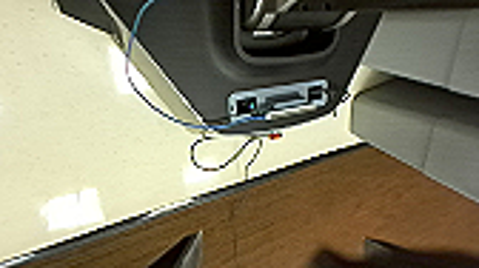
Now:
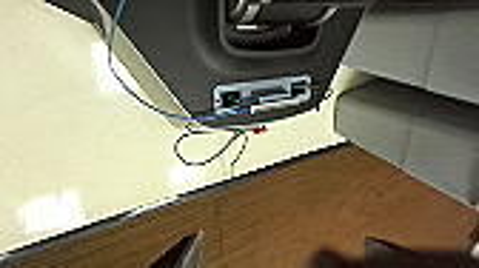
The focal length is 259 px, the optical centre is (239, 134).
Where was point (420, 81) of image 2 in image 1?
[443, 81]
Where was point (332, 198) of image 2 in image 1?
[348, 200]
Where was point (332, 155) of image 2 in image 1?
[348, 156]
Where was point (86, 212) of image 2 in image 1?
[106, 214]
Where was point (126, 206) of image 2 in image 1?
[141, 209]
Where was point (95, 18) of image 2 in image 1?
[112, 29]
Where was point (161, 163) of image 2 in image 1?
[176, 167]
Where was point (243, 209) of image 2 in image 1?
[258, 211]
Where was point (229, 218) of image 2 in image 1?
[243, 220]
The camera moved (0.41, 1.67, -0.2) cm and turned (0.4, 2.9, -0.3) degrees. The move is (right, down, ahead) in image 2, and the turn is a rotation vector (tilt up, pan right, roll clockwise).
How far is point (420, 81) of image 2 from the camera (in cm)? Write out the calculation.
Same point in image 1: (443, 81)
Lens distortion: small
With the camera's turn undone = (443, 81) rotated by (-0.4, -2.9, 0.3) degrees = (423, 86)
Shift in y = 86 - 81 = 5 px, too small to triangulate
Depth by eye: about 83.6 cm
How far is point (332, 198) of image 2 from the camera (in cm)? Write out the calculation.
Same point in image 1: (348, 200)
Lens distortion: small
With the camera's turn undone = (348, 200) rotated by (-0.4, -2.9, 0.3) degrees = (333, 201)
Shift in y = 201 - 198 = 3 px, too small to triangulate
Depth by eye: about 141.7 cm
